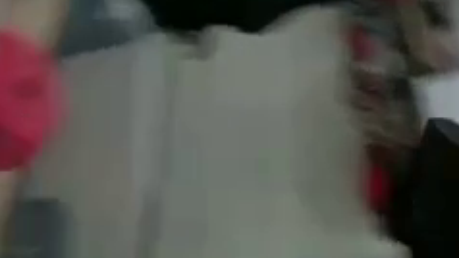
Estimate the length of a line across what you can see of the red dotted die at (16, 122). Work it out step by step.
Real size ≈ 9.2 cm
Edges: (6, 170), (33, 45)
Size in pixels = sqrt((33 - 6)^2 + (170 - 45)^2) = 128 px
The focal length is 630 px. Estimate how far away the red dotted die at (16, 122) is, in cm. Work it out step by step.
Distance from the camera = focal length * real size / size in pixels = 630 * 9.2 / 128 = 45.3 cm
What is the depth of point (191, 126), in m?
2.749
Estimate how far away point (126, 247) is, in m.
0.422
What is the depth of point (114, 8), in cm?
47.3
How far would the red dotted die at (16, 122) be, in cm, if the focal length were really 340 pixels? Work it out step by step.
Distance from the camera = focal length * real size / size in pixels = 340 * 9.2 / 128 = 24.4 cm
